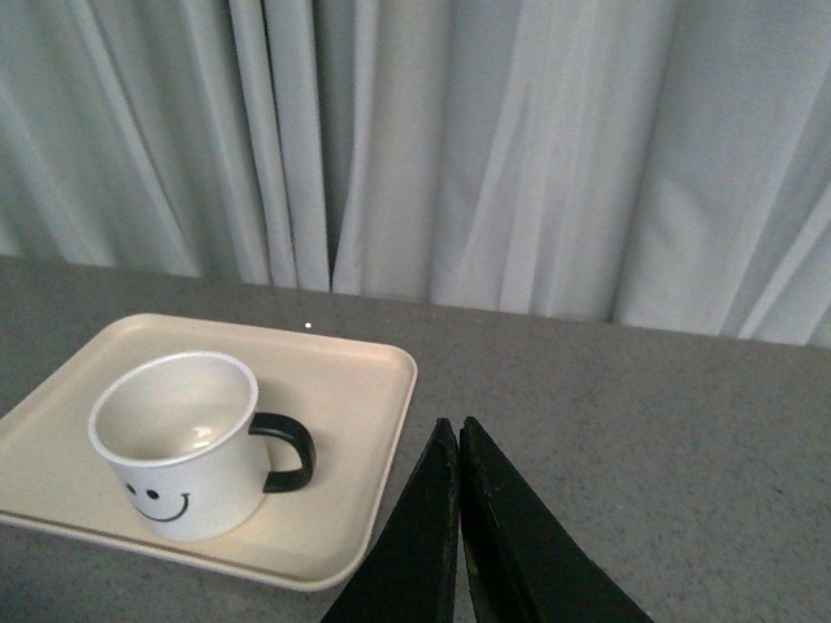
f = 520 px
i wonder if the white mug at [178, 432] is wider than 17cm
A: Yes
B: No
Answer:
B
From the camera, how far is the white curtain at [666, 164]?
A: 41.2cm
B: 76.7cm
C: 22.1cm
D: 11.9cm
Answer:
A
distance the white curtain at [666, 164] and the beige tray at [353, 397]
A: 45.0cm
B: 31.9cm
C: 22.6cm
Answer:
B
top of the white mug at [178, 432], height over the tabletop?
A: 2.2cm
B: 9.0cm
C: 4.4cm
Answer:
B
